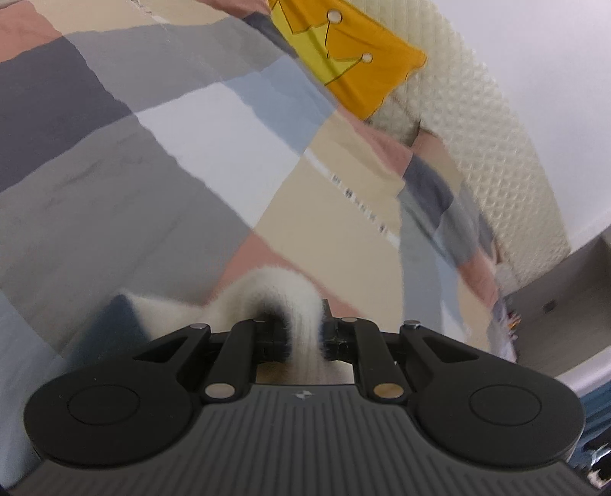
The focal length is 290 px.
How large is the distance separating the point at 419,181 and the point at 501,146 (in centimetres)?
52.7

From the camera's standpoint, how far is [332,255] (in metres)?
0.340

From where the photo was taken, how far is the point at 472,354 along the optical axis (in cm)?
7.1

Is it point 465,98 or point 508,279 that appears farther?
point 508,279

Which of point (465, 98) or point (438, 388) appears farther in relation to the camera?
point (465, 98)

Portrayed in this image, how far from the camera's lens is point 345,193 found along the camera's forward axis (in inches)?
18.24

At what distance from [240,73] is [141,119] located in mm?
258

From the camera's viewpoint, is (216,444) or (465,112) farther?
(465,112)

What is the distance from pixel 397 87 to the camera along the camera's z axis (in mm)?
847

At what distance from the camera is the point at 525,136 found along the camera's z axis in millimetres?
827

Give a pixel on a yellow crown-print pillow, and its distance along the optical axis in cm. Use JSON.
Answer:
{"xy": [355, 65], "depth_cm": 71.1}

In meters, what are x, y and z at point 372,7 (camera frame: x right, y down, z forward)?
(0.226, -0.776, 0.706)

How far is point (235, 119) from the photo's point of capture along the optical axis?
0.342 metres

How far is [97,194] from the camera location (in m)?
0.166

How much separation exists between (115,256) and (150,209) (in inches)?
2.00

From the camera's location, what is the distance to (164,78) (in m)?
0.278

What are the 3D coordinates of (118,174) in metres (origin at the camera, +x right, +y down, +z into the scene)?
(-0.147, -0.051, 0.187)

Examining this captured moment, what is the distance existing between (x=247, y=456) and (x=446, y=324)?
582 mm
